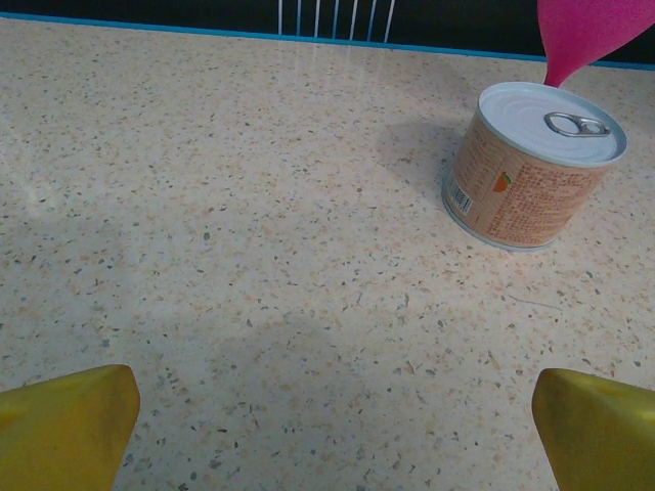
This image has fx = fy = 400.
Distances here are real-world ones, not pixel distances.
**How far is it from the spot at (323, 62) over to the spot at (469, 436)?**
It's about 31.7 cm.

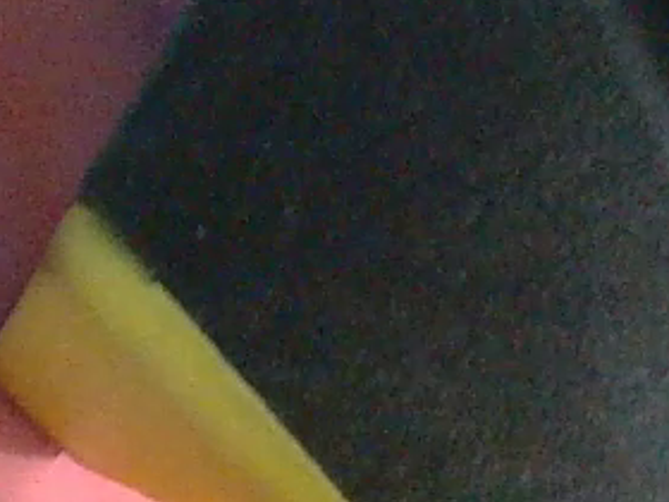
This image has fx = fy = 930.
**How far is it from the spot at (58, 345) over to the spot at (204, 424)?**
It's about 1.3 cm.

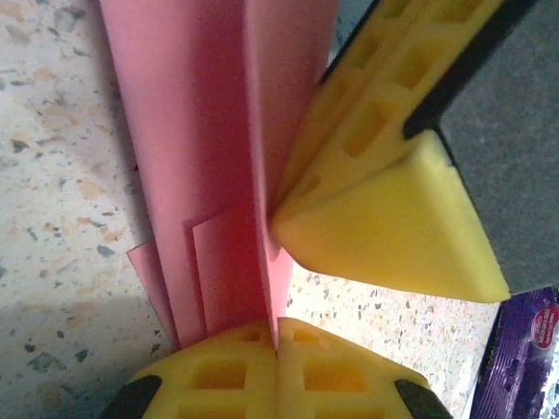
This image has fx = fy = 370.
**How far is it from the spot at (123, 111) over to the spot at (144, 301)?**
It's about 3.8 cm.

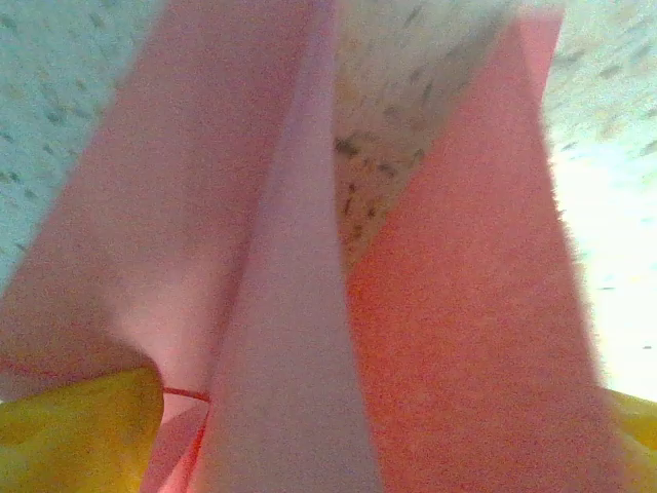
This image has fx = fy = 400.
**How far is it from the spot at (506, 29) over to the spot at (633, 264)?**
It's about 6.2 cm.

